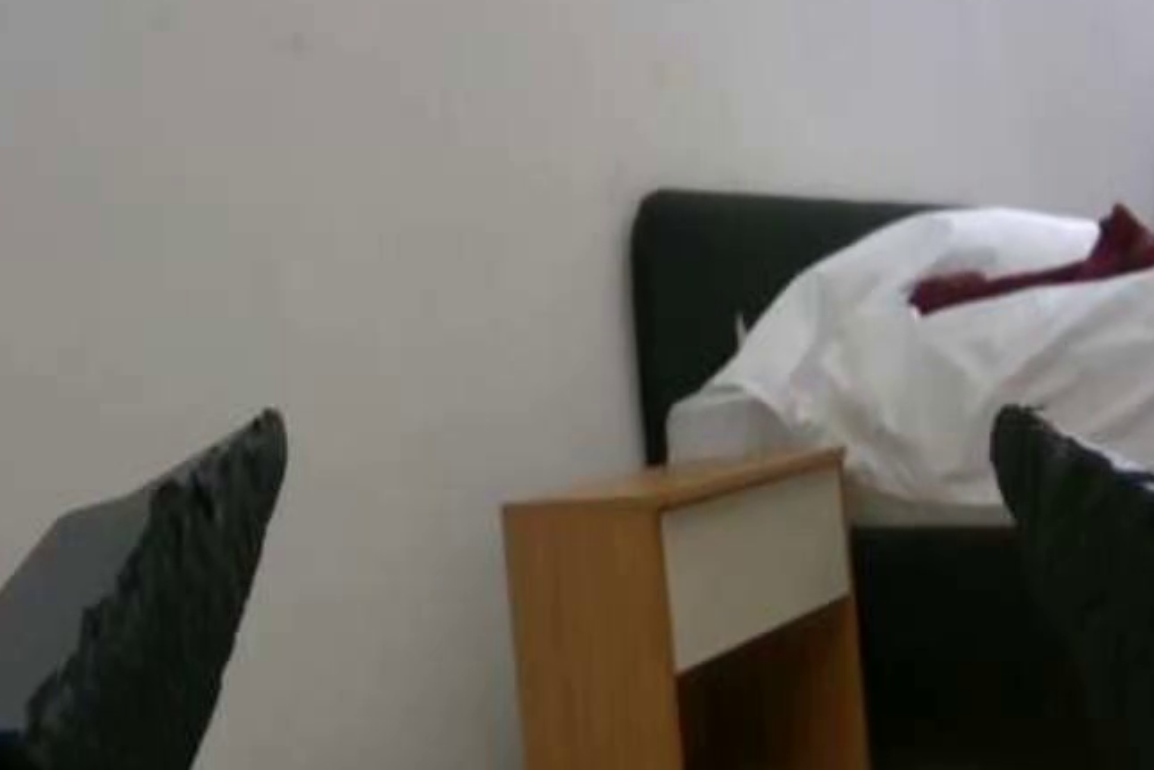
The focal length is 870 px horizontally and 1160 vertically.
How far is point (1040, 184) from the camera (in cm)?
268.8
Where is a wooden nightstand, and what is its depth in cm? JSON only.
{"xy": [681, 592], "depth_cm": 99.3}
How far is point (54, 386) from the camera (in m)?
1.062
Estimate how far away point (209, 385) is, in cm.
117.6
